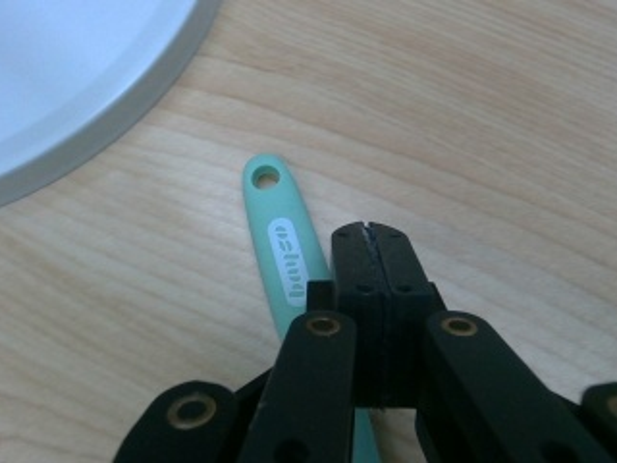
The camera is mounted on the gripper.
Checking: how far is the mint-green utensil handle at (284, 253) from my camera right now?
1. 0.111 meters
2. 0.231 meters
1. 0.111 meters
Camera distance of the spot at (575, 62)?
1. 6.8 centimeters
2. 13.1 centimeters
2. 13.1 centimeters
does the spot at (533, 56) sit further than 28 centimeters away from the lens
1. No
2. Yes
1. No
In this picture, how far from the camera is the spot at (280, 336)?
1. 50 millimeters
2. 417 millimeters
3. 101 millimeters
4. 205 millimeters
3. 101 millimeters
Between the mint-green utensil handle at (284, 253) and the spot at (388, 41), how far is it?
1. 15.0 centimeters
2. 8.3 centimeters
2. 8.3 centimeters
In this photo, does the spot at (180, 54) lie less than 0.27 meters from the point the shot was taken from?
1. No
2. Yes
2. Yes
